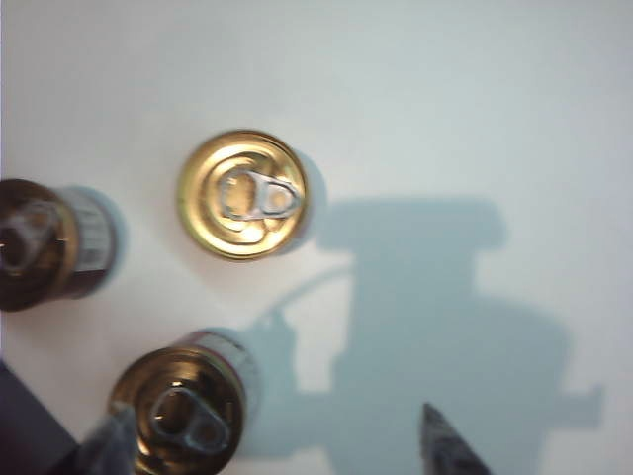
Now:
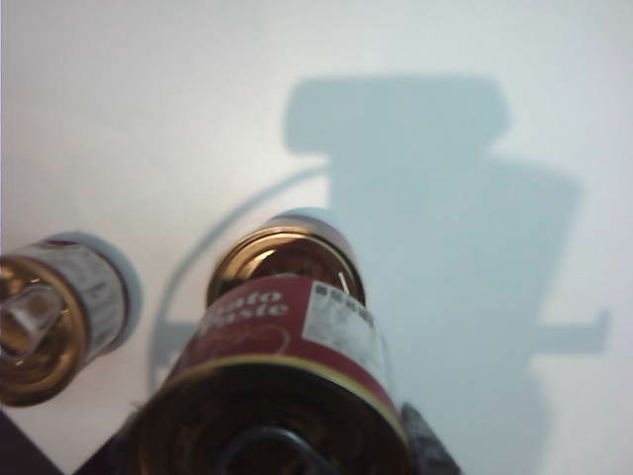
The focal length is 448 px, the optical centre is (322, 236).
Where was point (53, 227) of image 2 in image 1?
[63, 180]
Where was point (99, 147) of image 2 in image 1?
[102, 113]
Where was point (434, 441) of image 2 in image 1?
on the gripper
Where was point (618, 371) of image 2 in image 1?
[559, 258]
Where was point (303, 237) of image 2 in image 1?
moved
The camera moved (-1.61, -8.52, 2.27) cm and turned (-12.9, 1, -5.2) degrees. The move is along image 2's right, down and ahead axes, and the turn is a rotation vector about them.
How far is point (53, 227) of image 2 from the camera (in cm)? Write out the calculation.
Match in image 1: (63, 180)
Lens distortion: small
Without the rotation = (63, 180) rotated by (12.9, -1, 5.2) degrees = (47, 46)
Disparity in y = 46 - 227 = -181 px
Pixels from centre = 46 - 236 = -190 px
Depth = (focal length * move down - pixels from centre * move ahead) / disparity = (448 * (-8.52) - (-190) * 2.27) / (-181) = (-3816.96 - (-431.3)) / (-181) = -3385.66 / (-181) = 18.7 cm
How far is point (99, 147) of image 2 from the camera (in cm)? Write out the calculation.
Match in image 1: (102, 113)
Lens distortion: small
Without the rotation = (102, 113) rotated by (12.9, -1, 5.2) degrees = (88, -29)
Disparity in y = -29 - 147 = -176 px
Pixels from centre = -29 - 236 = -265 px
Depth = (focal length * move down - pixels from centre * move ahead) / disparity = (448 * (-8.52) - (-265) * 2.27) / (-176) = (-3816.96 - (-601.55)) / (-176) = -3215.41 / (-176) = 18.3 cm
